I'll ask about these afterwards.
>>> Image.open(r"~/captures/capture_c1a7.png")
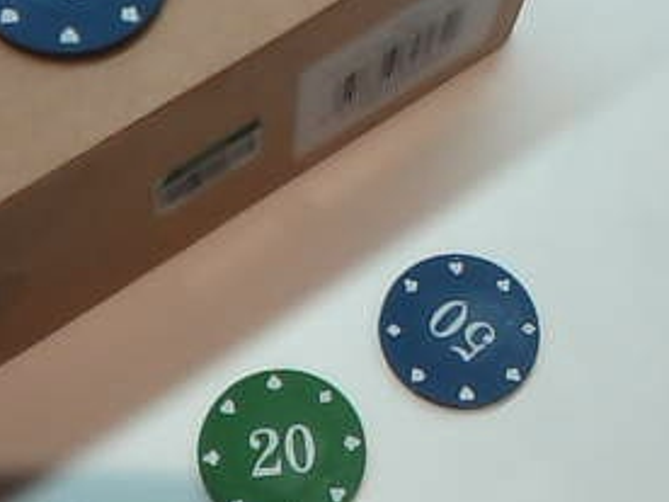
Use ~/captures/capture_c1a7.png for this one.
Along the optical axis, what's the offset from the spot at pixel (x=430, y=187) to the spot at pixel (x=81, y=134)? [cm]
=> -7.7 centimetres
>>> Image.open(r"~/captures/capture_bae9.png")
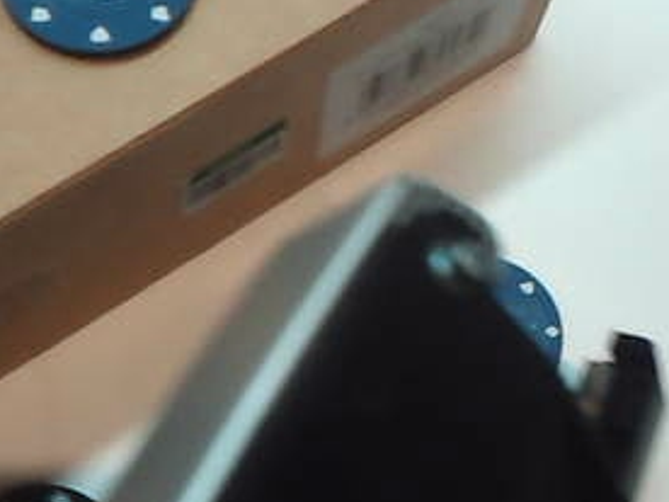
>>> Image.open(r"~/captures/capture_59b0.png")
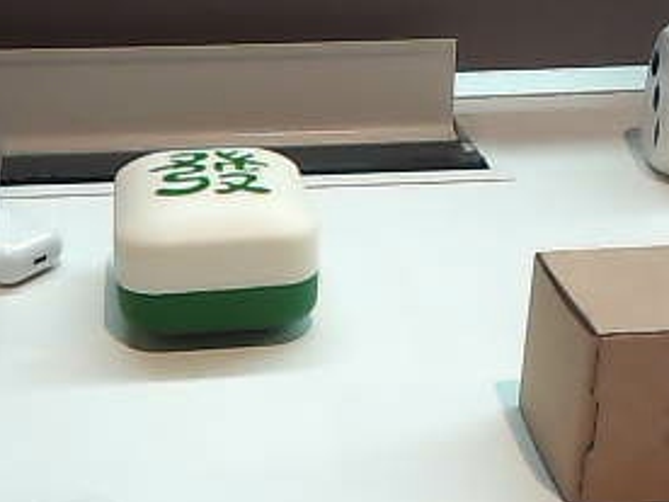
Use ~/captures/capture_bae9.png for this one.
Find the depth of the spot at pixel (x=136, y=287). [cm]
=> 25.9 centimetres
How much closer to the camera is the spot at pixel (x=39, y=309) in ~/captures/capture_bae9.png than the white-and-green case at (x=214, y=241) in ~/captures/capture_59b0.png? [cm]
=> 21.3 centimetres
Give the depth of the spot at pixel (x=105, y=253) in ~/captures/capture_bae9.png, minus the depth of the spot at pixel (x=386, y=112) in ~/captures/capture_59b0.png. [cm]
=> -50.4 centimetres
